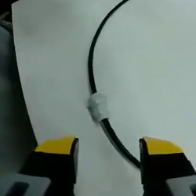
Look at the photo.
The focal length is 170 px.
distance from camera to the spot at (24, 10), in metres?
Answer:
The camera is 0.336 metres from the spot at (24, 10).
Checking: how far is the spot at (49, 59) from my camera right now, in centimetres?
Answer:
25.3 centimetres or so.
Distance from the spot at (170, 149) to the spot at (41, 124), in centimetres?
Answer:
approx 16.4 centimetres
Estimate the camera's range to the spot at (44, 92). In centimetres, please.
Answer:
Estimated at 22.7 centimetres.
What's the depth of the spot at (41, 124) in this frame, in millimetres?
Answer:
It's roughly 206 millimetres from the lens.
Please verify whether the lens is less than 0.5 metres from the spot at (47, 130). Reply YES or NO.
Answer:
YES.
